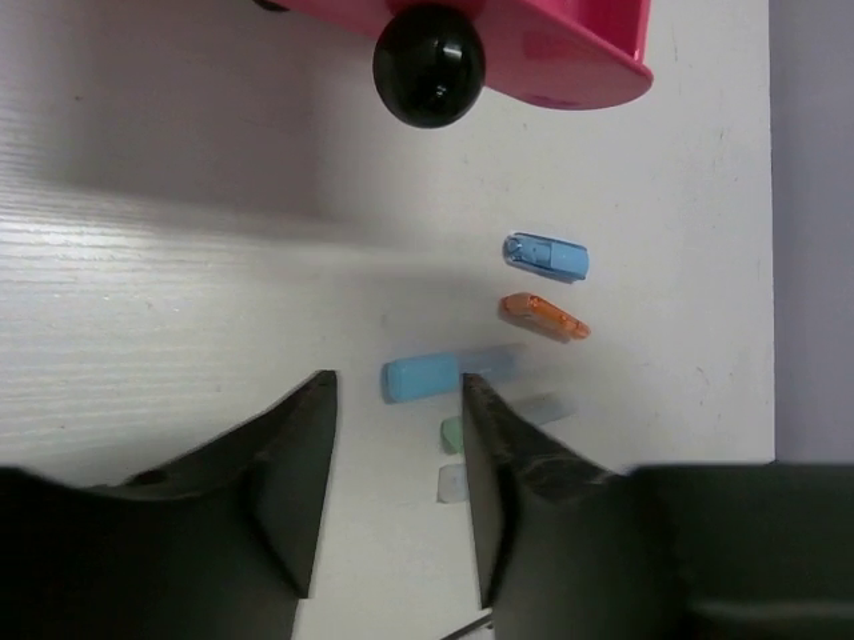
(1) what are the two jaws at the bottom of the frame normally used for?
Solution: They're used for gripping and picking up objects.
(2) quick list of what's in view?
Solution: Gripper jaws, pink object with black knob, small blue, orange and green items, white surface
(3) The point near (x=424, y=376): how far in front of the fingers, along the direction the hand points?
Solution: I'd say 3 in.
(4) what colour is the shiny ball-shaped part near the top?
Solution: It's black.
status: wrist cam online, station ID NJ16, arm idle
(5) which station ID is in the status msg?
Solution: The station ID is NJ16.
